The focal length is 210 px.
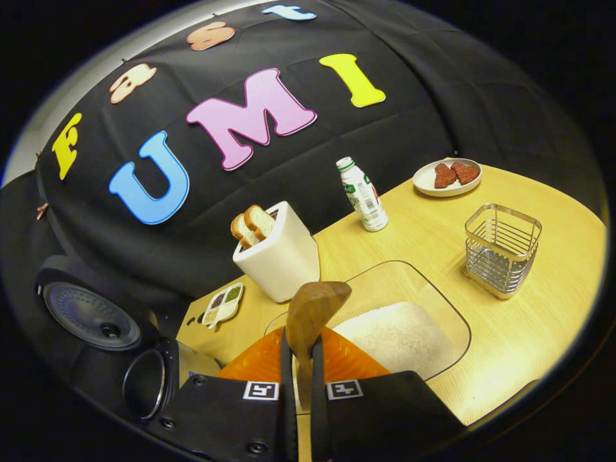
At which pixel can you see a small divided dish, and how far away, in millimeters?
[223,305], 513 millimeters

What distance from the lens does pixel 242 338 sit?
37.6 centimetres

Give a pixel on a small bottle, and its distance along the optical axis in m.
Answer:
(363, 196), 0.436 m

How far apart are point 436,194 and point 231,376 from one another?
549 millimetres

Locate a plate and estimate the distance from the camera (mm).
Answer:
[446,179], 461 mm

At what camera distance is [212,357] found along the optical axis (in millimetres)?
351

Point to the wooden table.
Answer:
[530,333]

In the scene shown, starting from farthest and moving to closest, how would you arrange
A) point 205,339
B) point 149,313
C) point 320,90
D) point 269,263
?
point 320,90 > point 205,339 > point 269,263 > point 149,313

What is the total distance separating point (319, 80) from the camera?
0.541 metres

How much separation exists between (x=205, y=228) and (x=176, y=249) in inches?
6.33

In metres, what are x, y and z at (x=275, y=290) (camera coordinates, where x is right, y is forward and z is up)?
(-0.067, 0.412, -0.143)

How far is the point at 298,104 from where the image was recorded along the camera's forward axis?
56.9 centimetres

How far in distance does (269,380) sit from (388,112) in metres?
0.872

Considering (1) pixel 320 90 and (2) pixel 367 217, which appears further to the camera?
(1) pixel 320 90

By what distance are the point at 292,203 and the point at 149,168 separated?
0.552 m

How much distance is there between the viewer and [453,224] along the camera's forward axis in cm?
35.6

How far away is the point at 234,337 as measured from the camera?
39.1 cm

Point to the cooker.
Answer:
(145, 382)

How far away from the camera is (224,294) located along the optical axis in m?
0.574

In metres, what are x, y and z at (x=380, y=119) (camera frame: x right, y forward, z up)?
(0.272, 0.627, 0.469)

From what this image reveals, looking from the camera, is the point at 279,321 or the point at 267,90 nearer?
the point at 279,321

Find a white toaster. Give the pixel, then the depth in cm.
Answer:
(276, 253), 36.3 cm

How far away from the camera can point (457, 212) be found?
372 mm
